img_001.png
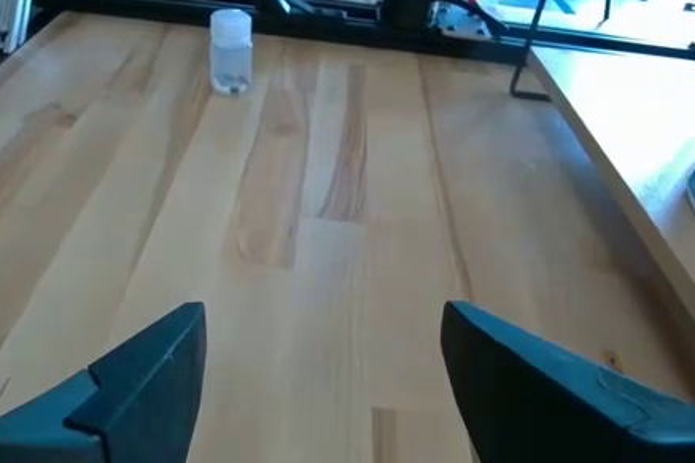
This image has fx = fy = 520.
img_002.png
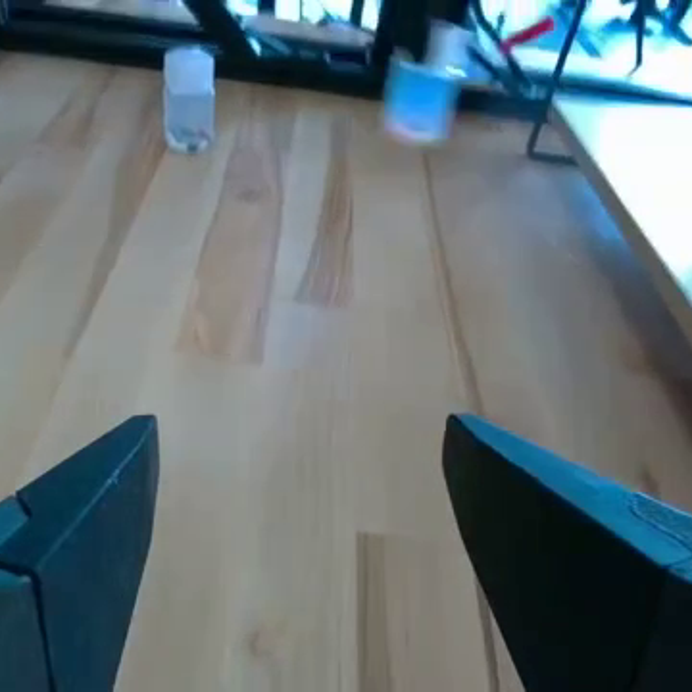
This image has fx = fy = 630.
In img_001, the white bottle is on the left.
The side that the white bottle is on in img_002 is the left.
